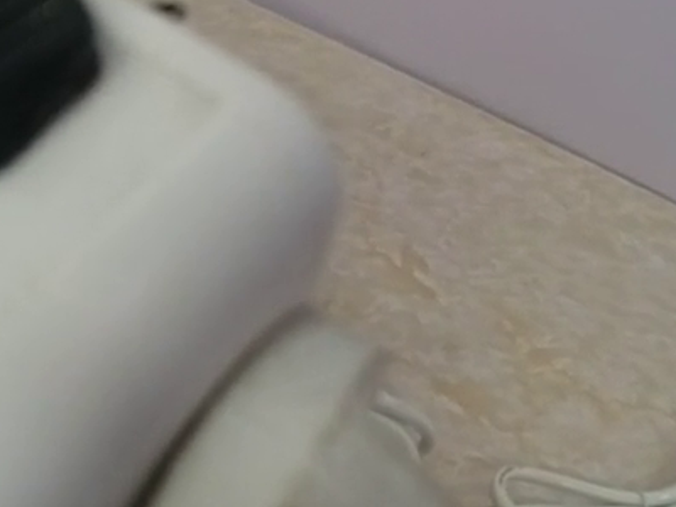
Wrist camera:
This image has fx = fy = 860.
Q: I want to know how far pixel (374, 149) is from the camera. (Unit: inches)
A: ~23.7 in.
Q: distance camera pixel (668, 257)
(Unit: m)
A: ~0.558 m.
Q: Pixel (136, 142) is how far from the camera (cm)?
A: ~5.4 cm.
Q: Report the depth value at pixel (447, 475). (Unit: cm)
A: ~39.8 cm.
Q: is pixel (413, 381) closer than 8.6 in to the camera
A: No.
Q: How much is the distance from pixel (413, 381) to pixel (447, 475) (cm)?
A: ~5.9 cm.
